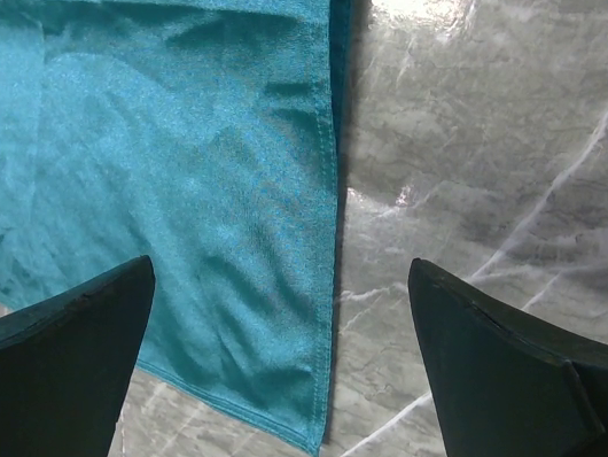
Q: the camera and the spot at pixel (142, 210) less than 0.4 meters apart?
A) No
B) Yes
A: B
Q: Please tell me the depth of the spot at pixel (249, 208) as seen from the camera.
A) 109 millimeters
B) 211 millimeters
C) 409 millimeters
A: B
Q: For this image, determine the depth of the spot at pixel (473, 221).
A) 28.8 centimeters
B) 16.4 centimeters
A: B
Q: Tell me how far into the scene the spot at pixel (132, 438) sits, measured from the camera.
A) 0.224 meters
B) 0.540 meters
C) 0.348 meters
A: C
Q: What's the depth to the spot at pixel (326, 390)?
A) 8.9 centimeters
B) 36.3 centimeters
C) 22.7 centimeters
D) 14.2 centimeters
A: C
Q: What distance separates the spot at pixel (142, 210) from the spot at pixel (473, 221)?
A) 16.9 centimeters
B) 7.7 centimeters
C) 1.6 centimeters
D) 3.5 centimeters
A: A
